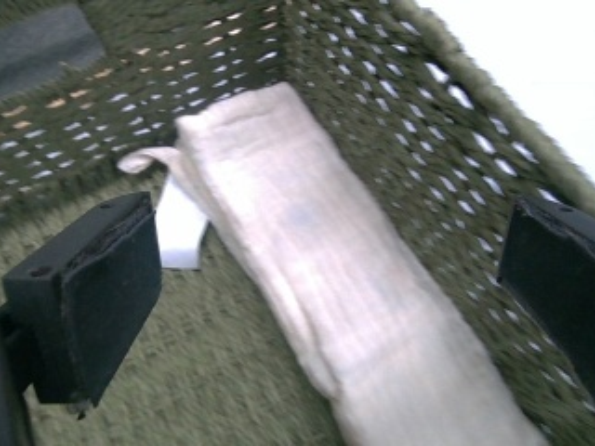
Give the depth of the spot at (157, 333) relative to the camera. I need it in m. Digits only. 0.198
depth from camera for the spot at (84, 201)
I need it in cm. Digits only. 22.5
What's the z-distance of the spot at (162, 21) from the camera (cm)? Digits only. 17.9
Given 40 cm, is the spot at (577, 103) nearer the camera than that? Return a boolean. true
